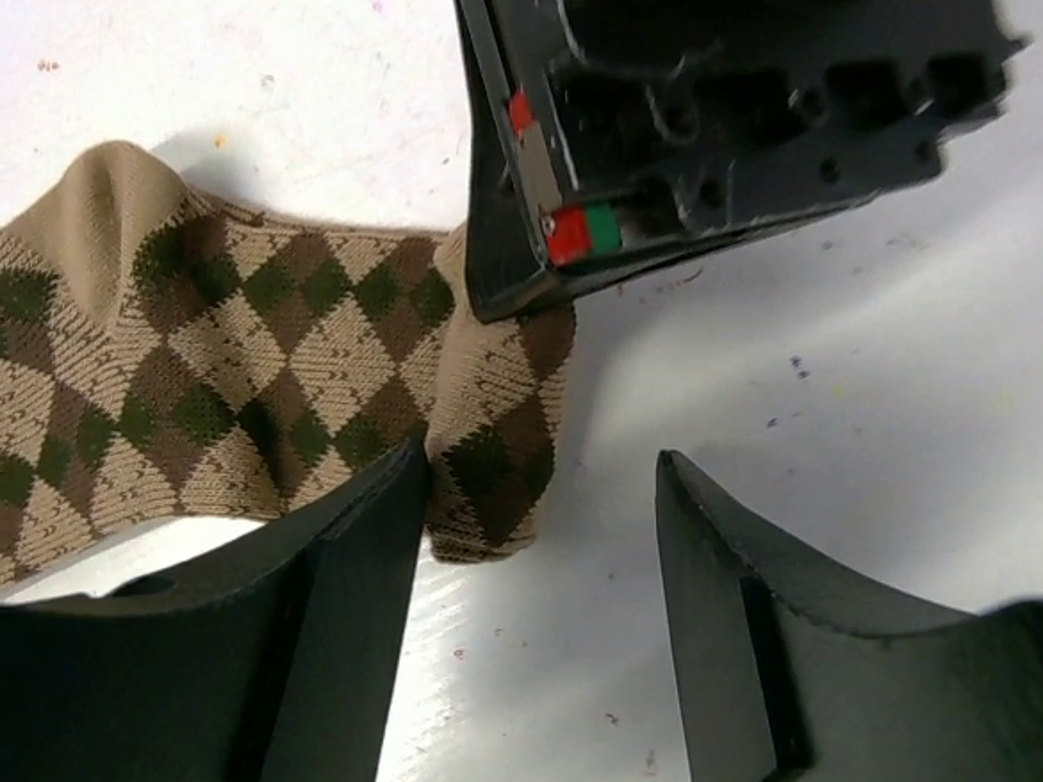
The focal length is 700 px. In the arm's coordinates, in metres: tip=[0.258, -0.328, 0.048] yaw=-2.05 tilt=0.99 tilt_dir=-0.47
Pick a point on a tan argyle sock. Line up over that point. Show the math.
Tan argyle sock: at (211, 357)
Spot straight below the gripper: (541, 462)
Gap right in the image ≈ -0.088 m
Gap up in the image ≈ 0.026 m
Image right, in the arm's axes = (cos(yaw), sin(yaw)) = (cos(-2.05), sin(-2.05)) = (-0.461, -0.887)
Image up, in the arm's axes = (-sin(yaw), cos(yaw)) = (0.887, -0.461)
Move = gap right * image right + gap up * image up = -0.088 * (-0.461, -0.887) + 0.026 * (0.887, -0.461) = (0.064, 0.066) m
Goal = tip + move = (0.258, -0.328) + (0.064, 0.066) = (0.322, -0.262) m
Length of the move = sqrt(0.064^2 + 0.066^2) = 0.092 m
Lined up already (within 0.02 m)? 0.092 >= 0.02, so no
